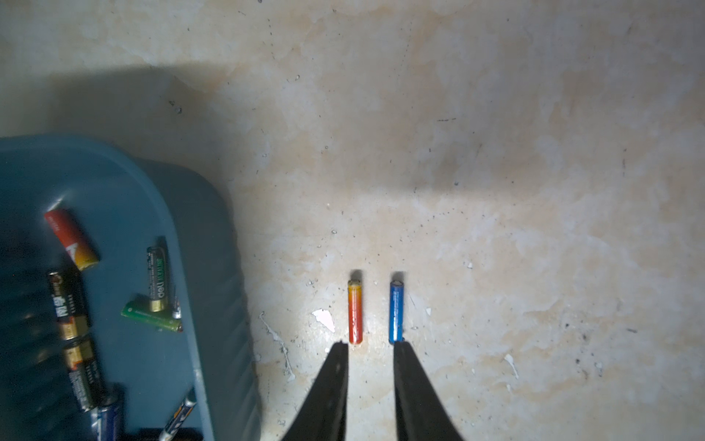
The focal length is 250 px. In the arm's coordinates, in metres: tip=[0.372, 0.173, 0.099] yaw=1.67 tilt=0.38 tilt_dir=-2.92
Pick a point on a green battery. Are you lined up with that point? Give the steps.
Green battery: at (155, 251)
Going straight down, the gripper lands at: (365, 279)
Error right in the picture ≈ -0.148 m
Error up in the picture ≈ 0.019 m
Picture right, in the arm's axes = (cos(yaw), sin(yaw)) = (cos(1.67), sin(1.67)) = (-0.099, 0.995)
Picture up, in the arm's axes = (-sin(yaw), cos(yaw)) = (-0.995, -0.099)
Move = error right × picture right + error up × picture up = -0.148 × (-0.099, 0.995) + 0.019 × (-0.995, -0.099) = (-0.004, -0.149) m
Goal = tip + move = (0.372, 0.173) + (-0.004, -0.149) = (0.368, 0.024) m
Length of the move = √((-0.004)² + (-0.149)²) = 0.149 m
Lined up (within 0.02 m)? 0.149 ≥ 0.02, so no
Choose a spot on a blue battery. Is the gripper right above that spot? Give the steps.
Blue battery: at (395, 287)
Going straight down, the gripper lands at: (365, 279)
Error right in the picture ≈ 0.021 m
Error up in the picture ≈ -0.002 m
Picture right, in the arm's axes = (cos(yaw), sin(yaw)) = (cos(1.67), sin(1.67)) = (-0.099, 0.995)
Picture up, in the arm's axes = (-sin(yaw), cos(yaw)) = (-0.995, -0.099)
Move = error right × picture right + error up × picture up = 0.021 × (-0.099, 0.995) + (-0.002) × (-0.995, -0.099) = (0.000, 0.021) m
Goal = tip + move = (0.372, 0.173) + (0.000, 0.021) = (0.372, 0.194) m
Length of the move = √(0.000² + 0.021²) = 0.021 m
Lined up (within 0.02 m)? 0.021 ≥ 0.02, so no
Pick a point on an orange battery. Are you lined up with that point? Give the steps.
Orange battery: at (353, 285)
Going straight down, the gripper lands at: (365, 279)
Error right in the picture ≈ -0.008 m
Error up in the picture ≈ -0.001 m
Picture right, in the arm's axes = (cos(yaw), sin(yaw)) = (cos(1.67), sin(1.67)) = (-0.099, 0.995)
Picture up, in the arm's axes = (-sin(yaw), cos(yaw)) = (-0.995, -0.099)
Move = error right × picture right + error up × picture up = -0.008 × (-0.099, 0.995) + (-0.001) × (-0.995, -0.099) = (0.002, -0.008) m
Goal = tip + move = (0.372, 0.173) + (0.002, -0.008) = (0.374, 0.165) m
Length of the move = √(0.002² + (-0.008)²) = 0.008 m
Lined up (within 0.02 m)? 0.008 < 0.02, so yes
